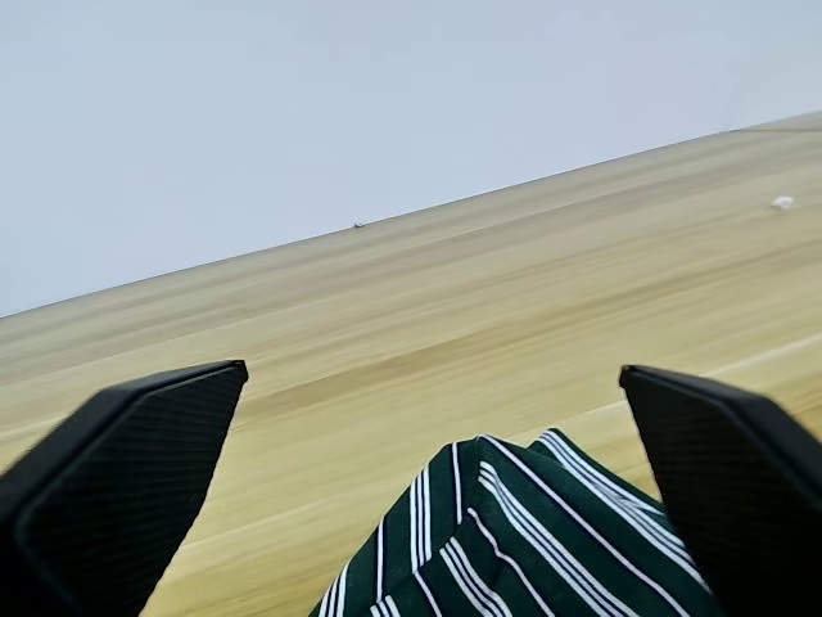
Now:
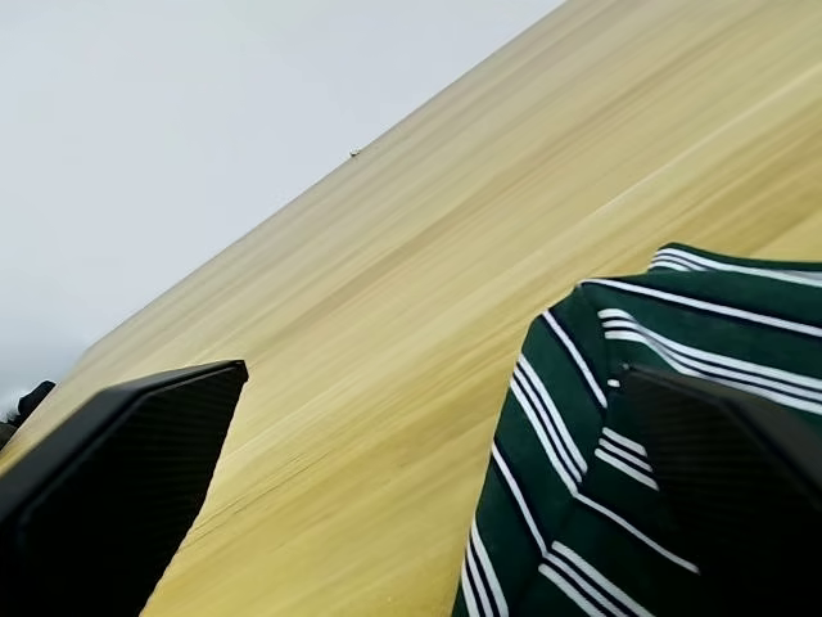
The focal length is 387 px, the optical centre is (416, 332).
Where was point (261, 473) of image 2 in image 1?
[197, 596]
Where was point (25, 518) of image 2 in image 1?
on the gripper
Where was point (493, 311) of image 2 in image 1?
hidden
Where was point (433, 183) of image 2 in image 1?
[439, 299]
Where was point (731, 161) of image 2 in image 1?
hidden
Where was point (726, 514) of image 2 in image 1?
on the gripper
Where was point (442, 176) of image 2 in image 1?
[448, 297]
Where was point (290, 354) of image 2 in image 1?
[257, 440]
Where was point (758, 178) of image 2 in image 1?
hidden
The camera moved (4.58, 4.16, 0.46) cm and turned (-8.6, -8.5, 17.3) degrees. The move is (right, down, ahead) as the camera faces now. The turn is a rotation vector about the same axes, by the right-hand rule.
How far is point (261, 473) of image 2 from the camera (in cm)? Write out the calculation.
In image 1: (197, 596)
Lens distortion: small
Without the rotation = (197, 596) rotated by (8.6, 8.5, -17.3) degrees = (348, 545)
Shift in x = 348 - 261 = 87 px
Pixels from centre = 348 - 416 = -68 px
Depth = (focal length * move right - pixels from centre * move ahead) / shift = (387 * 4.58 - (-68) * 0.46) / 87 = (1772.46 - (-31.28)) / 87 = 1803.74 / 87 = 20.7 cm
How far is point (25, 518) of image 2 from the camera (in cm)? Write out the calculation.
In image 1: it moves with the camera, so can't triangulate
Depth by eye: about 4.2 cm
